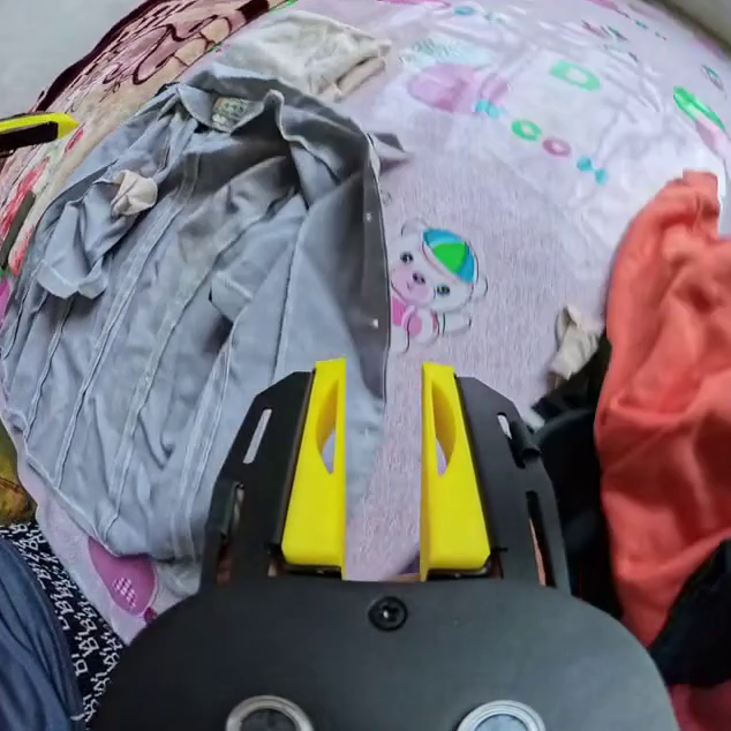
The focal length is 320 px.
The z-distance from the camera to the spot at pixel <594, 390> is 25 cm.
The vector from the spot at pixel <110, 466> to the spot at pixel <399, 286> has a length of 43 cm.
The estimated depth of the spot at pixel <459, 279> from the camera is 32 cm.
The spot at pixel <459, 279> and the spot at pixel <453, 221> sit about 7 cm from each other.
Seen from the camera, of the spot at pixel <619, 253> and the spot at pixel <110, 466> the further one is the spot at pixel <110, 466>.
